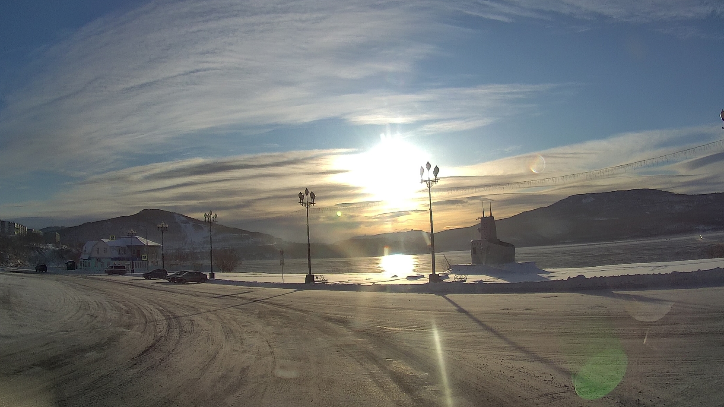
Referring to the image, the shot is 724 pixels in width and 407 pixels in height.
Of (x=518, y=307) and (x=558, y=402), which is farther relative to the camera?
(x=518, y=307)

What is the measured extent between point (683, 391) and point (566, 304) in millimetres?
11097

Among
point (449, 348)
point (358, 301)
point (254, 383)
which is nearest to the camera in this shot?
point (254, 383)

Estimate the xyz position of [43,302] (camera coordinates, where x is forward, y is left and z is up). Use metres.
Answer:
(22.98, 14.56, -4.53)

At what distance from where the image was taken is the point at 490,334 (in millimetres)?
12019

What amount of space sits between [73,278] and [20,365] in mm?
60700

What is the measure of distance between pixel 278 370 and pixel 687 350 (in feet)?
24.3

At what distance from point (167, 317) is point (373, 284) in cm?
1772

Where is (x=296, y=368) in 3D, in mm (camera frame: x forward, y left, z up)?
(9164, 1186, -3000)

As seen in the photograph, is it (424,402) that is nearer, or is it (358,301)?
(424,402)

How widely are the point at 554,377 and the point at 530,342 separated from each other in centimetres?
290

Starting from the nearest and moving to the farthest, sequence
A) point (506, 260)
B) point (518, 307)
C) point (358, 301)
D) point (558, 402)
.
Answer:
point (558, 402) < point (518, 307) < point (358, 301) < point (506, 260)

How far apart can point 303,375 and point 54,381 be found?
400cm

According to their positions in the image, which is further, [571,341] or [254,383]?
[571,341]

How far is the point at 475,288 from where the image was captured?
87.0ft

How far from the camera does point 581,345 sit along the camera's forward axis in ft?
33.2

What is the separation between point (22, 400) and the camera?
22.7 feet

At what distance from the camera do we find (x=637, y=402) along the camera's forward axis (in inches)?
259

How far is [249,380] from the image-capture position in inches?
329

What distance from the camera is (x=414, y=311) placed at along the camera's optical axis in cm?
1764

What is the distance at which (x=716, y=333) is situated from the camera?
10411 mm

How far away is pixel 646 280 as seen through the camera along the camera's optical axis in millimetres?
23738

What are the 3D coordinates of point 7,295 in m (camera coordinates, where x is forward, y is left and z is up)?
(25.10, 17.70, -4.62)
